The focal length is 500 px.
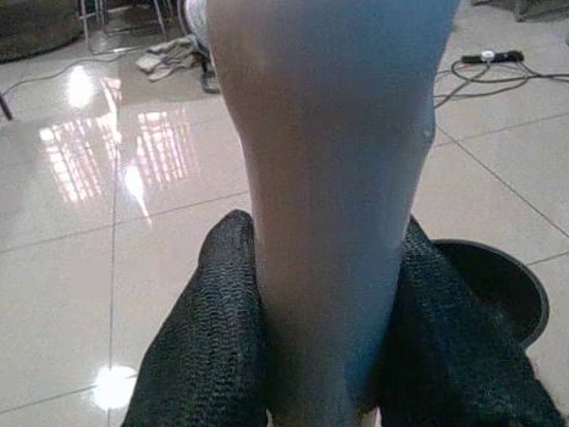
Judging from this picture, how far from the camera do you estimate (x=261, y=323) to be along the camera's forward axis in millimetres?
66

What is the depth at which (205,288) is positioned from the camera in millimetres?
65

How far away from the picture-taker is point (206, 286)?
0.215 feet

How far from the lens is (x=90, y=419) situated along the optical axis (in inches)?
36.68

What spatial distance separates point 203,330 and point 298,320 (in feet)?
0.04

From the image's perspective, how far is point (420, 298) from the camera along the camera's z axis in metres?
0.07

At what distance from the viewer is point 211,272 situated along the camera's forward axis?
6.7cm

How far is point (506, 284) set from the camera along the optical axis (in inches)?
32.77

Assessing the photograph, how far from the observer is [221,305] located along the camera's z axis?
0.205 ft

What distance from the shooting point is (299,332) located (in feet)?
0.22

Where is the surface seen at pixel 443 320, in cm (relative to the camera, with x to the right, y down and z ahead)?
(2.0, 1.3, 6.3)

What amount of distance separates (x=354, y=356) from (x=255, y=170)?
0.03 metres

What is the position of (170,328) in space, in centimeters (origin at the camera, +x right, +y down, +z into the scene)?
(-1.5, 1.5, 6.4)

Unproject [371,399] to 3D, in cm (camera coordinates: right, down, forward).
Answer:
(1.4, 2.9, 7.9)

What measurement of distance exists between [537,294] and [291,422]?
798 millimetres

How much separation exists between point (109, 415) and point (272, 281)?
100.4cm
